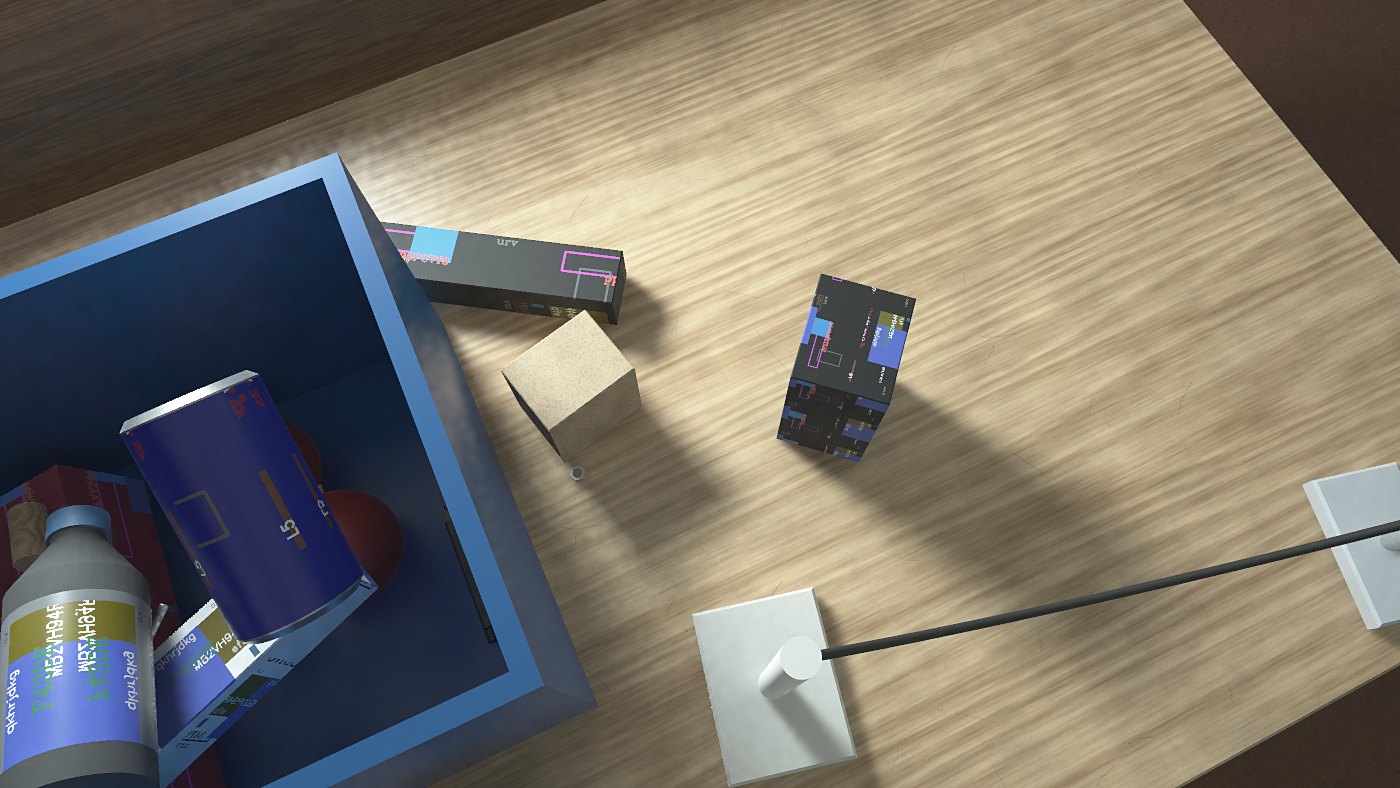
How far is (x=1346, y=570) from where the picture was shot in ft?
2.10

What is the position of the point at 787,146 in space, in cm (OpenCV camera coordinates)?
(7.0, -19.9, 76.7)

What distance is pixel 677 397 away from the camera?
69.3cm

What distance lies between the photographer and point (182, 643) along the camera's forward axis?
51.4 centimetres

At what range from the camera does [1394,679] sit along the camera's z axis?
1.21 meters

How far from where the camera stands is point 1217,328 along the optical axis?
0.71m

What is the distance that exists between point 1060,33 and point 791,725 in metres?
0.60

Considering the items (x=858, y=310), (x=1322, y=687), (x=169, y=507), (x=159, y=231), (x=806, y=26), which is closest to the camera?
(x=169, y=507)

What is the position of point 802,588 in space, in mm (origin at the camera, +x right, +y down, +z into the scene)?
(69, 132, 645)

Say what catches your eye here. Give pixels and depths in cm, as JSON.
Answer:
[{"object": "box", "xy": [512, 272], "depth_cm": 68.6}, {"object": "cylinder", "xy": [27, 533], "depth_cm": 55.6}]

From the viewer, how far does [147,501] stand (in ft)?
2.12

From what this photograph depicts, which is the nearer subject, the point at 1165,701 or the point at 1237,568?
the point at 1237,568

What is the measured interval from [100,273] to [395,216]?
10.78 inches

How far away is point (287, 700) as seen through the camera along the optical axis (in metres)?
0.62

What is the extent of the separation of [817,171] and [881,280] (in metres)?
0.11

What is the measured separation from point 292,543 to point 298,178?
192 mm

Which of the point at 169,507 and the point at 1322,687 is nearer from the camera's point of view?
the point at 169,507

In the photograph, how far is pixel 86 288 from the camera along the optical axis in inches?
19.65
